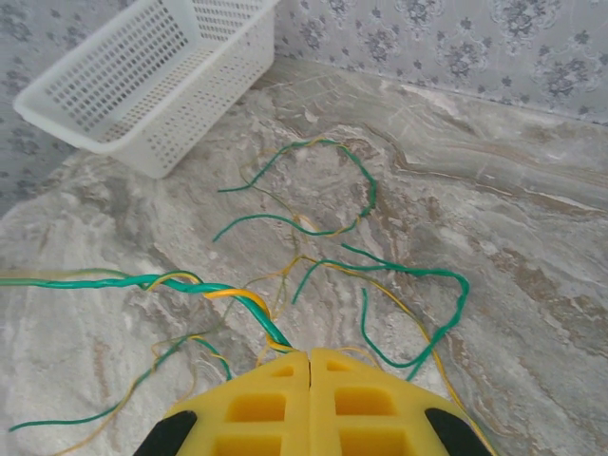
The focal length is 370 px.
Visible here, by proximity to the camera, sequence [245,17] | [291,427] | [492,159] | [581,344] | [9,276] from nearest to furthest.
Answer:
[291,427]
[581,344]
[492,159]
[9,276]
[245,17]

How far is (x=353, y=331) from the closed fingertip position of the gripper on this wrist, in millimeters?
261

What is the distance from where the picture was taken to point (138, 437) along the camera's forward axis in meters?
0.34

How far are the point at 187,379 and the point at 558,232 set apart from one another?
1.250 ft

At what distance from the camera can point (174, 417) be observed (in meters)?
0.06

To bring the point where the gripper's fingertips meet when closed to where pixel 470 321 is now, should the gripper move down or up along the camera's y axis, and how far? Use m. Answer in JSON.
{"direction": "down", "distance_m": 0.047}

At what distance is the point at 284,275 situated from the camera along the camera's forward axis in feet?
1.29

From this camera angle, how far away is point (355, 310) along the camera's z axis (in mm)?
354

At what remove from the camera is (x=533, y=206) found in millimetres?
369

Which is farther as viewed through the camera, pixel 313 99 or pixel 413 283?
pixel 313 99

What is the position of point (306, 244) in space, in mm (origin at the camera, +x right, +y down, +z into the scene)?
(1, 18, 406)

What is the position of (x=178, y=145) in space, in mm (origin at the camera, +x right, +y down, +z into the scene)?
(-171, -111, 497)

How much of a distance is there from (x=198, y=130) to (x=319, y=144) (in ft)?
0.57

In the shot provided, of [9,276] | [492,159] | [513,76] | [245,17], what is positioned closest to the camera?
[492,159]

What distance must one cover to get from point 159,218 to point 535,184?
439mm

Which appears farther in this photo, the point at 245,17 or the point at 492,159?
the point at 245,17

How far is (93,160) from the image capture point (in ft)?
1.89

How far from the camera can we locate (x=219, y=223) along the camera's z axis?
1.476 feet

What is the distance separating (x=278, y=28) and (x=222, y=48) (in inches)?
7.01

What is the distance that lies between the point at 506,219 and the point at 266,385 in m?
0.36

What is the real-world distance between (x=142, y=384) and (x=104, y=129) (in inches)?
16.83

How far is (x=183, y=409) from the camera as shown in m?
0.07

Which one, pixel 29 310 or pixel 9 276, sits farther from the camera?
pixel 9 276

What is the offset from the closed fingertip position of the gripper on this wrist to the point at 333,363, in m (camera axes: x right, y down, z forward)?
(0.005, -0.005, -0.010)

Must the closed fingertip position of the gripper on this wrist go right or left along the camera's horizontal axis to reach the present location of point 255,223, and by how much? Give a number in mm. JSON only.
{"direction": "left", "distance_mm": 60}

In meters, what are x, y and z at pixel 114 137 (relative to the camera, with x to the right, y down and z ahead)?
(-0.304, -0.145, 0.587)

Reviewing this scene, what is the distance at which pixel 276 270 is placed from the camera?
398mm
